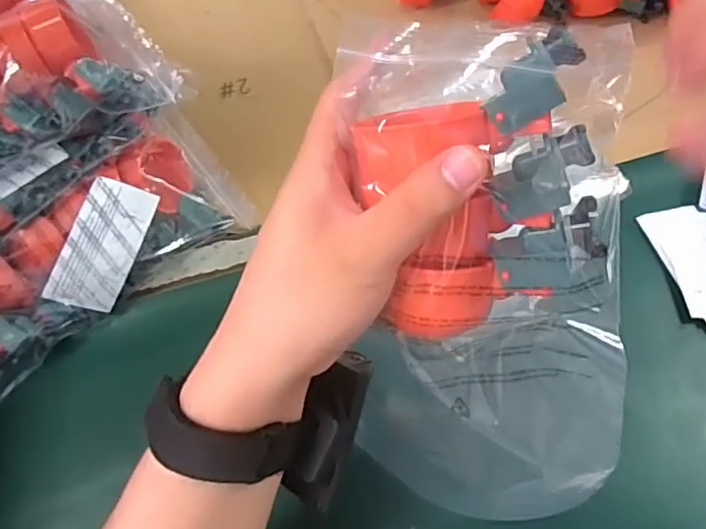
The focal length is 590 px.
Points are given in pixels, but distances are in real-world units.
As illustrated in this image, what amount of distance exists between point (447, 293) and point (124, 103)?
0.318 metres

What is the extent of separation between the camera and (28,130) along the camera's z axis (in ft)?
1.382

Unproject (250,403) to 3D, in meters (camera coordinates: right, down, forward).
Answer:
(-0.040, 0.053, 0.247)

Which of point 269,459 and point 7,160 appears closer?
point 269,459

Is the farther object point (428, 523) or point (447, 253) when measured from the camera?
point (428, 523)

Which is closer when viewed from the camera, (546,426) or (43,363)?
(546,426)

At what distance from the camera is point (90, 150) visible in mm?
454

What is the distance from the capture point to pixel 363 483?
16.49 inches

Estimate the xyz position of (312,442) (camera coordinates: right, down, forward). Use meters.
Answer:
(-0.018, 0.080, 0.293)

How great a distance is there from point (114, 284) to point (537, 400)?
33.1 cm

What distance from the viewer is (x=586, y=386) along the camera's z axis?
284mm

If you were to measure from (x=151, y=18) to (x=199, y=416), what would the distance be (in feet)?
1.930

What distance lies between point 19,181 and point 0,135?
0.113 ft

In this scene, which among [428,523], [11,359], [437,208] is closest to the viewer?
[437,208]

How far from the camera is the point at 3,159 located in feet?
1.372

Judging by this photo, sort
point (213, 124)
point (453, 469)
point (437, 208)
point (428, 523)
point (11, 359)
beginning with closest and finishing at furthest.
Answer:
1. point (437, 208)
2. point (453, 469)
3. point (428, 523)
4. point (11, 359)
5. point (213, 124)

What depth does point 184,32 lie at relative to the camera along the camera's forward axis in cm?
67.3

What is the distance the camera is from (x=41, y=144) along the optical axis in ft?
1.404

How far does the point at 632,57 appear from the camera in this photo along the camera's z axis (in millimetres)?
231

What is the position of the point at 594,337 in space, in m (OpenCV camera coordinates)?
(0.112, 0.032, 0.275)

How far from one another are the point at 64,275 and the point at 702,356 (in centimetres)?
49.6

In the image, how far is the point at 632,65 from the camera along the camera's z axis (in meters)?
0.231

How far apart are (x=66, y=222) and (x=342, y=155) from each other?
0.290 meters
